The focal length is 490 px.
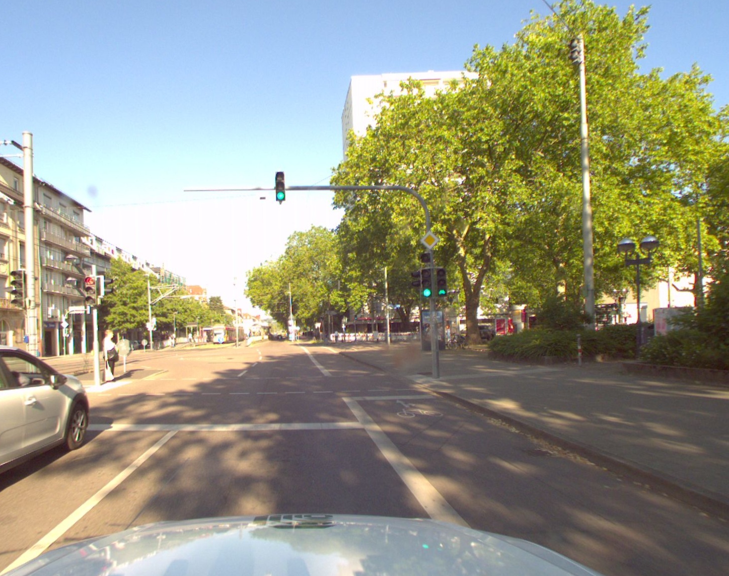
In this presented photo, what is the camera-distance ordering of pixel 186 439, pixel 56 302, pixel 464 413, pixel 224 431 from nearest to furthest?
pixel 186 439
pixel 224 431
pixel 464 413
pixel 56 302

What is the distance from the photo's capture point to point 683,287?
1125 cm

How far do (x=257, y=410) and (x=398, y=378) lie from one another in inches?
264

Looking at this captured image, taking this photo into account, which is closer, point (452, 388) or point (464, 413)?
point (464, 413)

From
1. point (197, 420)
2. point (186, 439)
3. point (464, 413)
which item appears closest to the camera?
point (186, 439)

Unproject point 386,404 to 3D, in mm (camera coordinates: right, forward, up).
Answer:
(378, 10212, -2408)

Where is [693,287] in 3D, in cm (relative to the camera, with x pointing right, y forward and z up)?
(662, 1142, -5)

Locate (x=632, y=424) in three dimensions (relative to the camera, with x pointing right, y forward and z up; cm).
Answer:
(357, 726, -187)

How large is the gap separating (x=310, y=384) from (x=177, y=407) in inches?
192

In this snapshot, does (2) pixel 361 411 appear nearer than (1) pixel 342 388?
Yes

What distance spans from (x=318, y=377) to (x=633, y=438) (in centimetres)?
1069

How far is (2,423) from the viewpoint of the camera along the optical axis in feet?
13.4

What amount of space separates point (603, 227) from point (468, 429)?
2564 centimetres

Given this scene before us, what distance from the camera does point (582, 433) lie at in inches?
267

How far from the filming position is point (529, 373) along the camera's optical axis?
14.6 m

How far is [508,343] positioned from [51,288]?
49.7 metres

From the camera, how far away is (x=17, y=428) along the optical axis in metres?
4.38

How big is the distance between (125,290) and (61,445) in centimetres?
6772

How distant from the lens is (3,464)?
4.10 m

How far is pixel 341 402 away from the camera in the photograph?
10.3 meters

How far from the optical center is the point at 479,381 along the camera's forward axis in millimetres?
13228

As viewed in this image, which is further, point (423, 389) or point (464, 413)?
point (423, 389)

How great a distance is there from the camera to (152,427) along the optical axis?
7.36 metres
